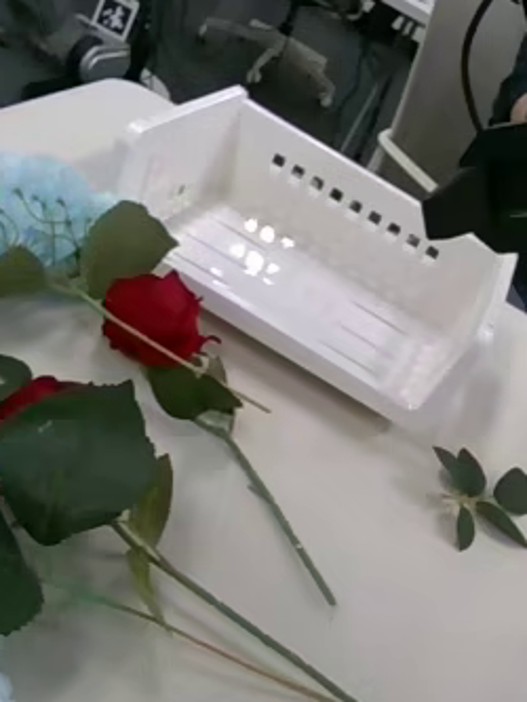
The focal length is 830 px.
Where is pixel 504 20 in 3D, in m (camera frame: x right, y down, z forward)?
(0.463, -0.634, 1.585)

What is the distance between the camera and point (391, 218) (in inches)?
36.55

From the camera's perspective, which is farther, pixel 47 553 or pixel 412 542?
pixel 412 542

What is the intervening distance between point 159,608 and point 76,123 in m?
0.658

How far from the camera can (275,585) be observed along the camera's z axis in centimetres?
55.4

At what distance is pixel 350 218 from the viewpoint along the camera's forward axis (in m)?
0.943

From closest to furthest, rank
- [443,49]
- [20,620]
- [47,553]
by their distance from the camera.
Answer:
[20,620]
[47,553]
[443,49]

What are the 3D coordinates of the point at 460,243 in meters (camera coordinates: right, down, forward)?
(0.218, -0.118, 0.908)

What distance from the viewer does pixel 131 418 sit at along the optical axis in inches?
19.33

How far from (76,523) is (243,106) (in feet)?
1.997

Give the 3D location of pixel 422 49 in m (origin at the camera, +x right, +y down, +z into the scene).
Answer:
(0.310, -0.583, 1.615)

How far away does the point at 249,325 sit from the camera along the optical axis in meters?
0.745

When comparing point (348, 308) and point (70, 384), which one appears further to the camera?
point (348, 308)

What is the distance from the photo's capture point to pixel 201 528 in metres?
0.569

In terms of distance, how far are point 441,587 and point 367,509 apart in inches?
3.33

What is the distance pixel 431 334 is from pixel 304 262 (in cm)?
16.2

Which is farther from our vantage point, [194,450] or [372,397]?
[372,397]

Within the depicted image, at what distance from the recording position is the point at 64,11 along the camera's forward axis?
2.162 metres

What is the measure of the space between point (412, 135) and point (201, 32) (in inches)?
108.41

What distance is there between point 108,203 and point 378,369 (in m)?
0.297

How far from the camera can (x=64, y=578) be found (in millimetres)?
496

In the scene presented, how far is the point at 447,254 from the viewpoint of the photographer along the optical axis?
3.003 feet

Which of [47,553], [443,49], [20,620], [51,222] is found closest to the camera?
[20,620]
